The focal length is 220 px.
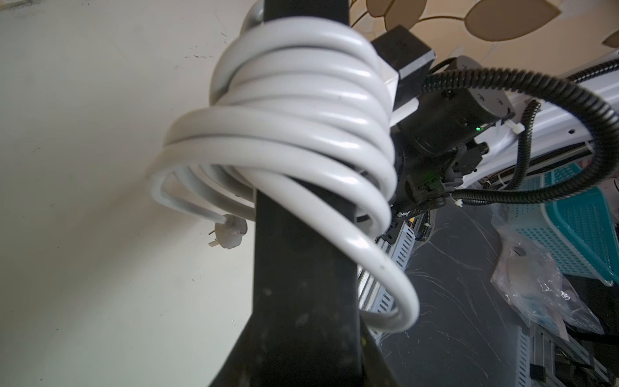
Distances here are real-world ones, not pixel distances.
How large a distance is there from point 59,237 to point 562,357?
3.511 ft

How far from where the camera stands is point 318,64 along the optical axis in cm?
6.3

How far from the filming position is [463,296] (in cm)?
51.4

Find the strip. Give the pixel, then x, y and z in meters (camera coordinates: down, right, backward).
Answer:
(312, 133), at (-0.016, 0.001, -0.060)

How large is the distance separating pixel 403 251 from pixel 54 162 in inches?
24.78

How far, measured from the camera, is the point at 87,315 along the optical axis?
27.6cm

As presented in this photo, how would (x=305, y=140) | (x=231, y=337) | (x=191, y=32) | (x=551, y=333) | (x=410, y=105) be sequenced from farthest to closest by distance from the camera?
(x=551, y=333) → (x=191, y=32) → (x=231, y=337) → (x=410, y=105) → (x=305, y=140)

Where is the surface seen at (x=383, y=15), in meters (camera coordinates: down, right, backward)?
(-0.440, 0.195, -0.577)

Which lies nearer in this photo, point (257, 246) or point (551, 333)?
point (257, 246)

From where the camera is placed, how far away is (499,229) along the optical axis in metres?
0.622

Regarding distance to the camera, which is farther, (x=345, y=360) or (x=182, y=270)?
(x=182, y=270)

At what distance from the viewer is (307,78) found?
0.062 m

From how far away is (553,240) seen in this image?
56.7 cm

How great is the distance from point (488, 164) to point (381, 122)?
26.9 cm

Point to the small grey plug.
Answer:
[229,230]

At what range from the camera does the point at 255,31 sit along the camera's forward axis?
0.063 m

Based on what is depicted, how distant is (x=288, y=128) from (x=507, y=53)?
27.19 inches

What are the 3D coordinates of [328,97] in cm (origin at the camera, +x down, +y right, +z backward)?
(-2.6, 0.6, -6.4)

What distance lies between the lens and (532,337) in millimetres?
552
